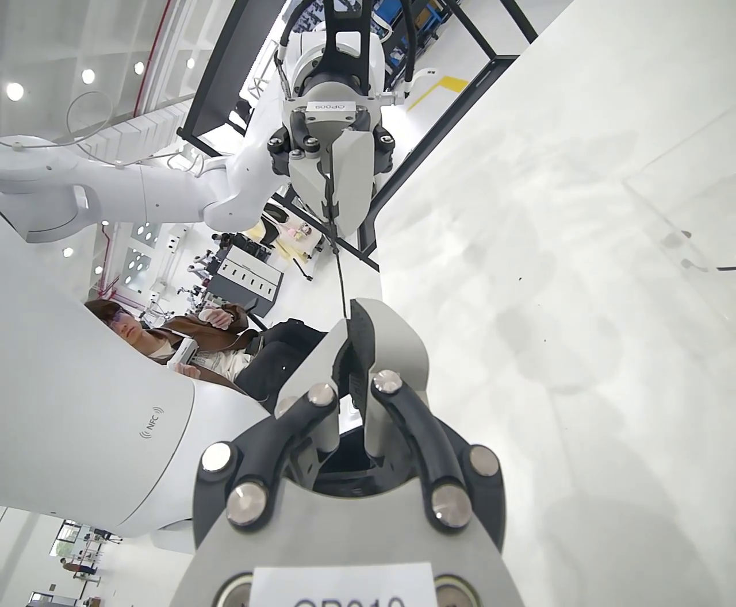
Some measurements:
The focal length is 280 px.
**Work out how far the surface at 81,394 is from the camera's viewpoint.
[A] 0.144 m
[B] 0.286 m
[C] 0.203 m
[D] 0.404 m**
[B]

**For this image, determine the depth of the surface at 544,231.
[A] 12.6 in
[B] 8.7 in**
[B]

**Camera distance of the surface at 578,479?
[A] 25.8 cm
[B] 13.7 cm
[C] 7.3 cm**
[B]

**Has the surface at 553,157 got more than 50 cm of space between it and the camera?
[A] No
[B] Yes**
[A]

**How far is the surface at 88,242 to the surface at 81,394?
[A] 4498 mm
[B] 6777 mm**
[A]

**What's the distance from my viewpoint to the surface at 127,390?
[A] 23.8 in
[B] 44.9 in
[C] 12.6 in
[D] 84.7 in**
[C]

